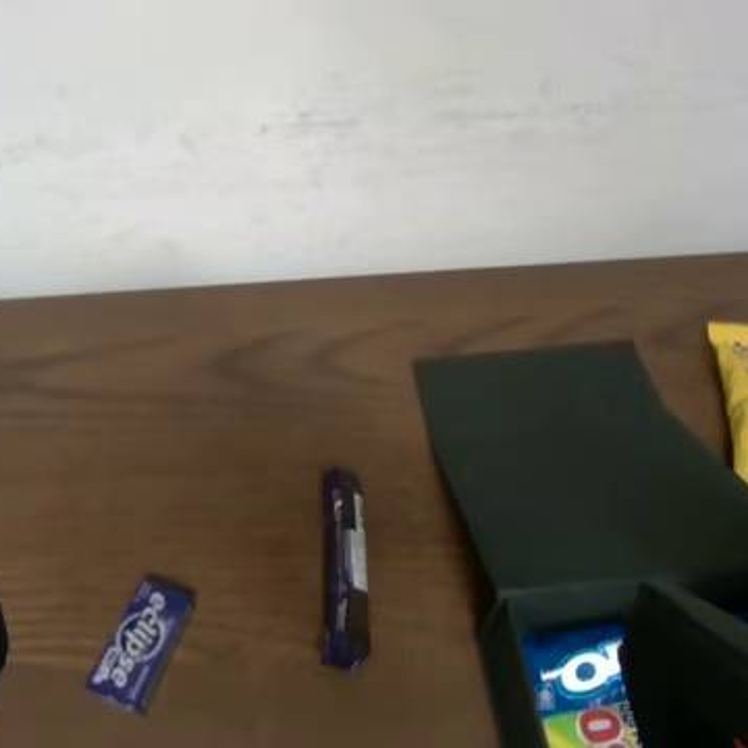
Q1. how much further does the gripper need to advance to be level with the small blue Eclipse gum packet at (x=138, y=653)
A1. 236 mm

Q2. Please give the horizontal and the vertical move that line up the jaws with the small blue Eclipse gum packet at (x=138, y=653).
A2. 108 mm to the left, then 277 mm down

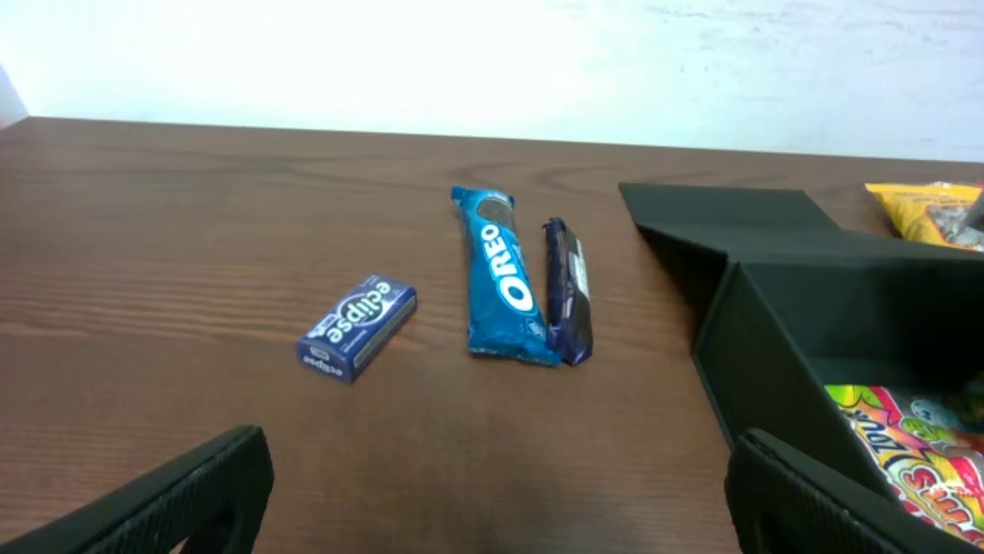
Q3. how much further does the gripper need to advance to be level with the small blue Eclipse gum packet at (x=340, y=345)
A3. 175 mm

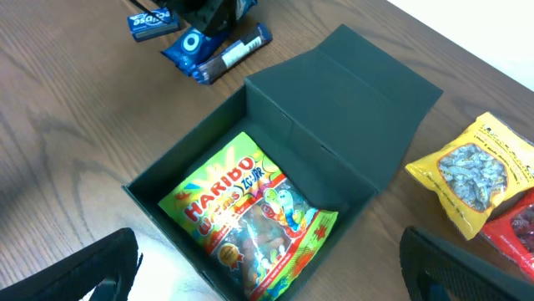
Q4. how much further does the gripper need to advance to be level with the small blue Eclipse gum packet at (x=148, y=28)
A4. 396 mm

